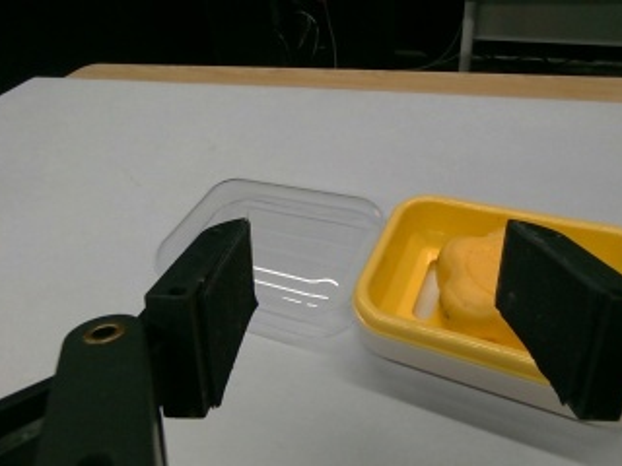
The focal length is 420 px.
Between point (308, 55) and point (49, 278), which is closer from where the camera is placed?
point (49, 278)

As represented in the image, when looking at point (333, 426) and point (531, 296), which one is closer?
point (531, 296)

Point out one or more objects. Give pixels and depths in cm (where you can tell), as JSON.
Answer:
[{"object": "orange flower-shaped soap bar", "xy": [473, 278], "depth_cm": 17.7}, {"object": "yellow rectangular plastic soap dish", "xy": [407, 272], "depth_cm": 23.0}, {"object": "clear rounded-rectangle plastic lid", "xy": [273, 255]}]

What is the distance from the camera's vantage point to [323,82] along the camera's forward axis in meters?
0.472

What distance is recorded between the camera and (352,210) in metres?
0.291

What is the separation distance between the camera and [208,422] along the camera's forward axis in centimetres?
20.2

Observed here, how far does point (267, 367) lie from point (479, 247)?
121 mm

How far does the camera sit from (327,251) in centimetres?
26.8

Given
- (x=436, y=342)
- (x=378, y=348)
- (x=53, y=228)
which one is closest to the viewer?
(x=436, y=342)

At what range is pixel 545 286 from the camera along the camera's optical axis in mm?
79

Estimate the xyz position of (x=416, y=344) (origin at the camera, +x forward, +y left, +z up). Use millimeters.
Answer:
(179, -46, -48)

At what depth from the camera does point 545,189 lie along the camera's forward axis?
0.904 feet

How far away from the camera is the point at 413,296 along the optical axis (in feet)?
0.728

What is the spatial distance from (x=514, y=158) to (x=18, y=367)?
1.132 feet

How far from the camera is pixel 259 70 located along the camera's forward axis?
21.00 inches

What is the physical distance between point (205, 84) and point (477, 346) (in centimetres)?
43.3

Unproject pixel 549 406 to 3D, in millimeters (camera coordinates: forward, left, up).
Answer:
(169, -100, -73)

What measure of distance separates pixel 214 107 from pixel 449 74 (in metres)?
0.253
